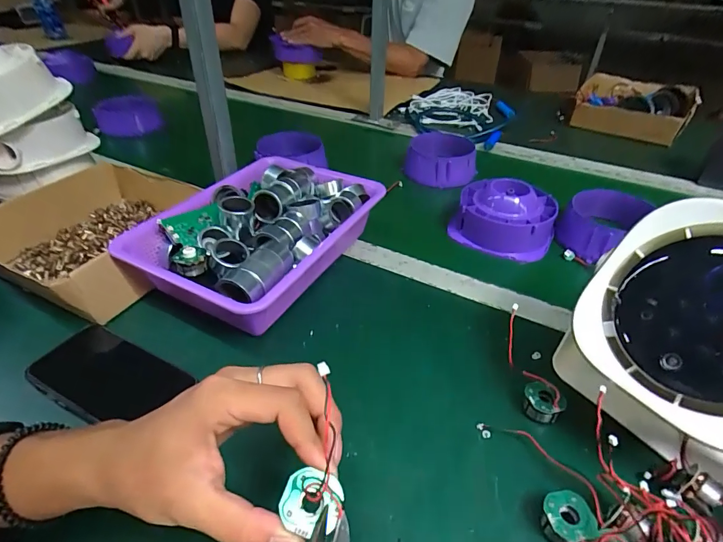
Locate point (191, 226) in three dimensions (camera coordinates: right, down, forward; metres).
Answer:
(-0.186, -0.049, 0.448)

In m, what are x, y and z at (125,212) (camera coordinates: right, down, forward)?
(-0.317, -0.079, 0.548)

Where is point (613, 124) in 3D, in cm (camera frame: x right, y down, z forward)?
(50.7, -29.4, 82.1)

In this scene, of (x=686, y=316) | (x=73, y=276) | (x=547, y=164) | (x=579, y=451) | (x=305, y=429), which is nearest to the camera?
(x=305, y=429)

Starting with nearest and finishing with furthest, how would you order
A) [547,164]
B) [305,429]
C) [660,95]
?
[305,429] < [547,164] < [660,95]

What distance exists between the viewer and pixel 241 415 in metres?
0.219

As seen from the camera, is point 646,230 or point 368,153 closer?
point 646,230

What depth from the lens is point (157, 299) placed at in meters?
0.452

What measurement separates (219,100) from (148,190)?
7.06 inches

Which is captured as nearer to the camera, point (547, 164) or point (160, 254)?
point (160, 254)

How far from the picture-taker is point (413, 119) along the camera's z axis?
845mm

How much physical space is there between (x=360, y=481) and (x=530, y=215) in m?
0.400

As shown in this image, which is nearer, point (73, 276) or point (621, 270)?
point (621, 270)

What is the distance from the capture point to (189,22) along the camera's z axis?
417 mm

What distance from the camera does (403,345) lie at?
0.422 meters

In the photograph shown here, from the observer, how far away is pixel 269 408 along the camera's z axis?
0.715 ft

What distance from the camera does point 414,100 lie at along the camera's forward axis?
2.854 ft

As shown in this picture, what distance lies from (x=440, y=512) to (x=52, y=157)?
0.574 m

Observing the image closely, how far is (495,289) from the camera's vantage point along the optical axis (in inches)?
18.79

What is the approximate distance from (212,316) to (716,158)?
780mm

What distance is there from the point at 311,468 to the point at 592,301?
0.232 m

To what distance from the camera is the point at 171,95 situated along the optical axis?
1.083 m

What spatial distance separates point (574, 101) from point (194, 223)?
756 mm
